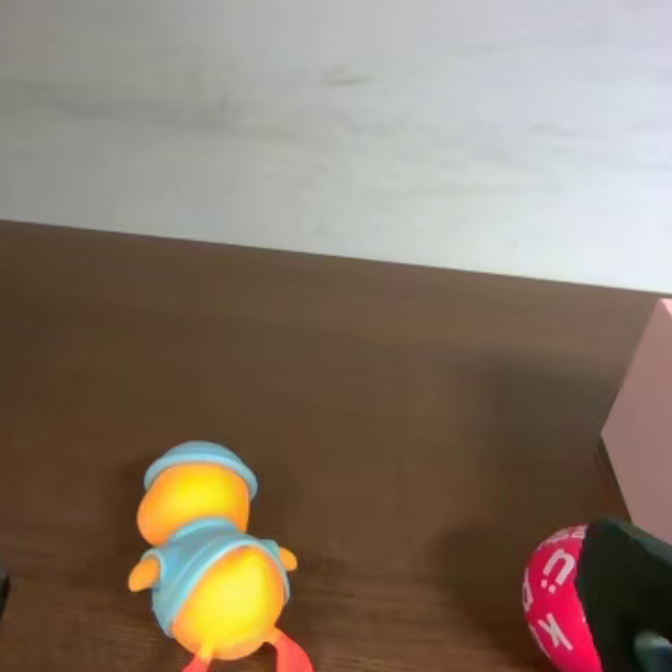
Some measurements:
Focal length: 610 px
### After going 300 millimeters forward, am I still short of the orange-and-blue toy duck? (yes/no)
no

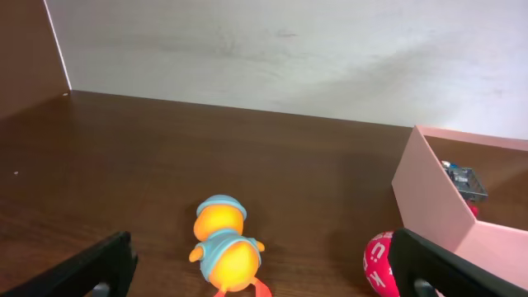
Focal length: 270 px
### After going 200 millimeters forward, am I still short of the orange-and-blue toy duck? (yes/no)
no

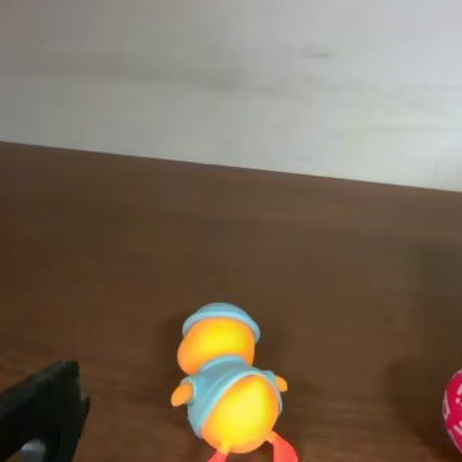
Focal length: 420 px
### After going 63 millimeters forward, am I still short of the orange-and-blue toy duck? (yes/no)
yes

